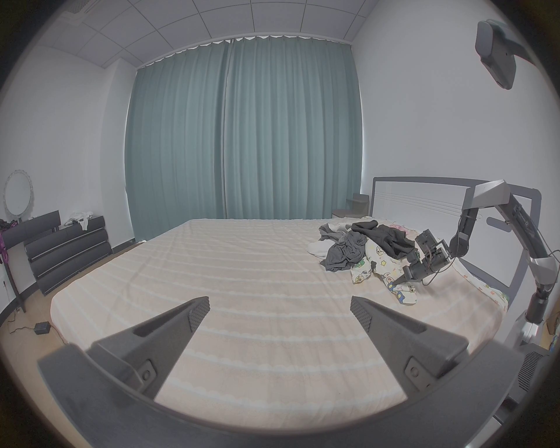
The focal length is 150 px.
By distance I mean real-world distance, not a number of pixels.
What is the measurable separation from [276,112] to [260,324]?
1925 millimetres

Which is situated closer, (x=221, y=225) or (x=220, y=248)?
(x=220, y=248)

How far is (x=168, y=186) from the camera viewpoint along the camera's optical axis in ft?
5.515

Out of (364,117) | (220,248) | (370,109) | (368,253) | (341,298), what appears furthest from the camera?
(364,117)

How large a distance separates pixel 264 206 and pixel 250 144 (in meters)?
0.740

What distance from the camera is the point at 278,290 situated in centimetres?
48.6

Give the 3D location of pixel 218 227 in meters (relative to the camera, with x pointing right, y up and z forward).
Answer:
(-0.515, -0.036, 1.222)

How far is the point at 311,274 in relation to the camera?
22.83 inches

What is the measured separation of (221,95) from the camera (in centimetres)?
140.5

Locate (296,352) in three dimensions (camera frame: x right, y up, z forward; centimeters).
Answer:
(3.8, -28.3, 26.9)

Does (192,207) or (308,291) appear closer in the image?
(308,291)

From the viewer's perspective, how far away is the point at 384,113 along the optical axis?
1096 mm

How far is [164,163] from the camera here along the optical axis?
1597 mm

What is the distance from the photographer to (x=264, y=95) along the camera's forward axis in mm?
1434

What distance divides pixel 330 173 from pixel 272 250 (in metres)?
1.357

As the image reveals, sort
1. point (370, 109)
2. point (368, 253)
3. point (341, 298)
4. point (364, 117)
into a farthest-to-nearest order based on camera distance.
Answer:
point (364, 117)
point (370, 109)
point (368, 253)
point (341, 298)

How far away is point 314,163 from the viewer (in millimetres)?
1662

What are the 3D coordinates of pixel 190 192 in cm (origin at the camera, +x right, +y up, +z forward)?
(-111.7, 39.2, 170.2)

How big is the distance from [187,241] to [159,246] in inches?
7.29

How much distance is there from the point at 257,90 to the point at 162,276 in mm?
2020

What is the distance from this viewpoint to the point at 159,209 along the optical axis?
5.774 feet

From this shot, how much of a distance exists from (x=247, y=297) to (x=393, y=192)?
138.8cm
